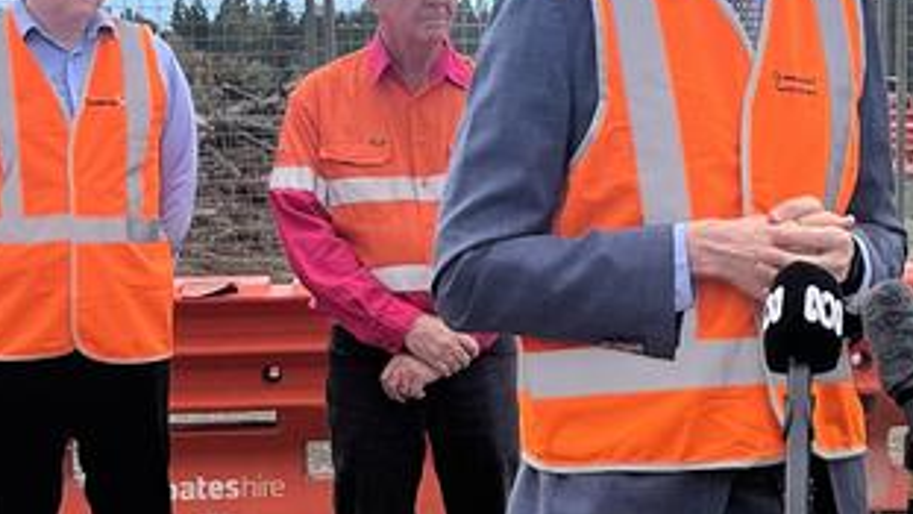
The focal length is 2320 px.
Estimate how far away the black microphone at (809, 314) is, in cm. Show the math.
Edges: (811, 265), (811, 380)
Actual size parallel to the image plane ~ 15.1 cm
Size in the image = 380 - 265 = 115 px
Distance = focal length * actual size / size in the image = 2320 * 15.1 / 115 = 304.6 cm
